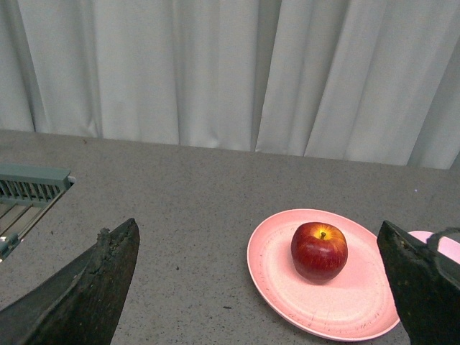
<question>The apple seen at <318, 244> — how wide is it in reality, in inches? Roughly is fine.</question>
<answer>It measures about 3 inches.</answer>
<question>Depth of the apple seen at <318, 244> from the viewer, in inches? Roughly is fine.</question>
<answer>Roughly 15 inches.</answer>
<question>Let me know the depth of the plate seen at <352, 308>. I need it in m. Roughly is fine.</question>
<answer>It's 0.38 meters away.</answer>
